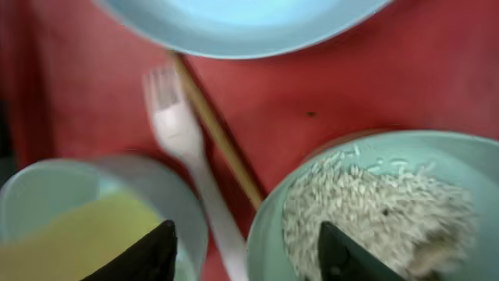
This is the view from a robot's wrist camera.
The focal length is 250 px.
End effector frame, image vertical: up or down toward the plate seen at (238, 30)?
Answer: Up.
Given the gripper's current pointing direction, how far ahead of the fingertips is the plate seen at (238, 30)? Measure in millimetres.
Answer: Approx. 63 millimeters.
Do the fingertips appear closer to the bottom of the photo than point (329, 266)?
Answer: No.
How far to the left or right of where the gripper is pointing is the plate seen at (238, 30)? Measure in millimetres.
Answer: 5 millimeters to the left.
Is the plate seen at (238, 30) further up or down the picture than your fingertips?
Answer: Up.
